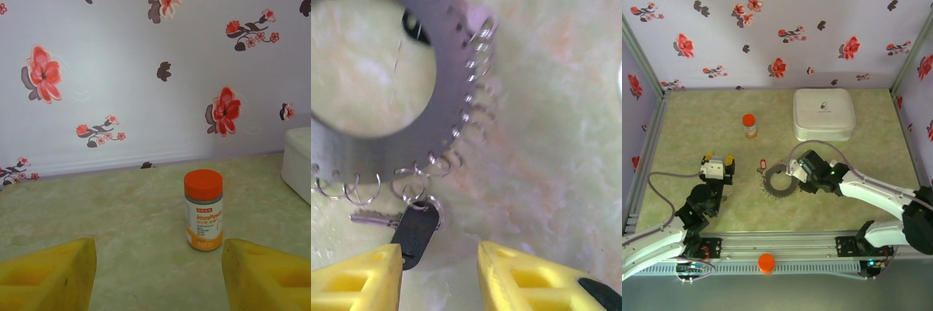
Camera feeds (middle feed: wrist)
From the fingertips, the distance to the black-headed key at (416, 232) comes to 6 cm.
